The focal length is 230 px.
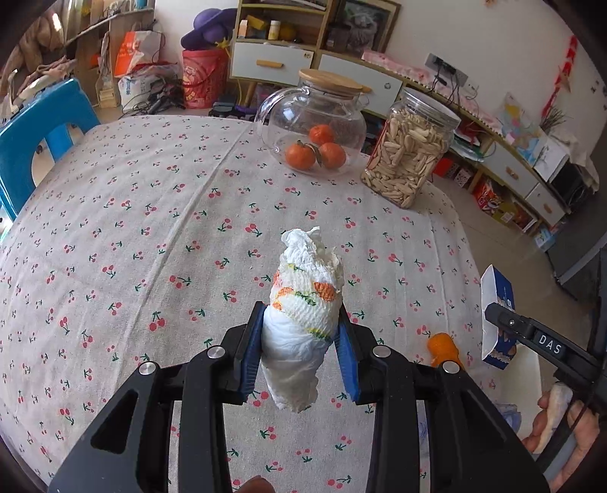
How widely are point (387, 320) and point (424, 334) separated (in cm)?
4.7

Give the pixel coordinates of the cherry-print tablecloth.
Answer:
(152, 228)

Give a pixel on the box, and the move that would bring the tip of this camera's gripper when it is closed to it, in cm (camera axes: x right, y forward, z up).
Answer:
(497, 300), offset (19.4, 3.3, -1.3)

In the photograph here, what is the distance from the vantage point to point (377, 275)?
23.3 centimetres

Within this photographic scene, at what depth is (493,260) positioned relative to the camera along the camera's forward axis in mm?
797

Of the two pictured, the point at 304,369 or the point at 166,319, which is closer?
the point at 304,369

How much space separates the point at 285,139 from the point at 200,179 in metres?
0.12

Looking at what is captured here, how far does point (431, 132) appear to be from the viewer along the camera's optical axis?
21.8 centimetres

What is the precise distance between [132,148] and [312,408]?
409 millimetres

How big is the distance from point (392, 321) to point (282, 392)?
0.14 meters

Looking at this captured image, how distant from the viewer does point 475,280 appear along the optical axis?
27.0cm

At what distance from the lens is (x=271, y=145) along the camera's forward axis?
0.29 m

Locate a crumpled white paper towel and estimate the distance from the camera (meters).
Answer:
(304, 300), 0.091 meters

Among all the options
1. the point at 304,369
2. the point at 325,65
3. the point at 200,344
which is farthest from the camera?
the point at 325,65

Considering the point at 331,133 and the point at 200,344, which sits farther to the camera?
the point at 331,133

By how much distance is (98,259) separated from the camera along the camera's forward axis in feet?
0.56

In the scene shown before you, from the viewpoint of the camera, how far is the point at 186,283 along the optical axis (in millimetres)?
186

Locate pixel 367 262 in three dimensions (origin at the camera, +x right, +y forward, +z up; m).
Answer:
(0.072, 0.240, -0.012)

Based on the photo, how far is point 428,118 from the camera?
208 mm

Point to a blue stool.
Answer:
(34, 129)

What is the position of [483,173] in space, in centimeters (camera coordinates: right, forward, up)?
(106.4, 98.0, 44.5)
